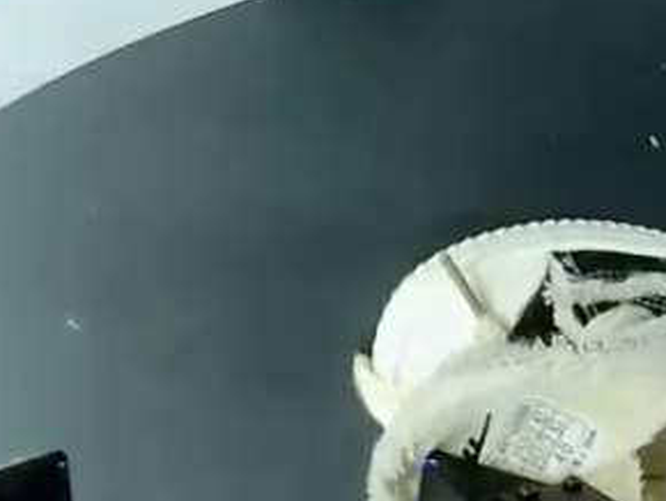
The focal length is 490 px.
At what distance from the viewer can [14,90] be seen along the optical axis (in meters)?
0.282

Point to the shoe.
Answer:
(646,419)

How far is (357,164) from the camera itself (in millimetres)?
207

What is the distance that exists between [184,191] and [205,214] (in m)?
0.018

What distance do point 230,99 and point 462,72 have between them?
11.3 cm

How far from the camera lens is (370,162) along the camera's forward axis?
0.205 m

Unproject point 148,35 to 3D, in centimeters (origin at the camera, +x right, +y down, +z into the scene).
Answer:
(-10.2, -12.8, 24.9)

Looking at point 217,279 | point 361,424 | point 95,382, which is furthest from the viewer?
point 95,382

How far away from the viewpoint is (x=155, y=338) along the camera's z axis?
0.243 meters

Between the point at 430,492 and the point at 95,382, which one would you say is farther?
the point at 95,382

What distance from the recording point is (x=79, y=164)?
0.269 meters

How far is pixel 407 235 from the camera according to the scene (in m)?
0.198

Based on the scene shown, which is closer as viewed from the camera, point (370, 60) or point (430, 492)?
point (430, 492)

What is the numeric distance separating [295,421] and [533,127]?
165mm

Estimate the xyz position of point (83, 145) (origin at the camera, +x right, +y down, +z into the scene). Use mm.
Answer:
(-151, -68, 268)

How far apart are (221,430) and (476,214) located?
0.158 metres

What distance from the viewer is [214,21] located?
0.235 metres

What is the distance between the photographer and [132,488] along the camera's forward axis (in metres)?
0.248
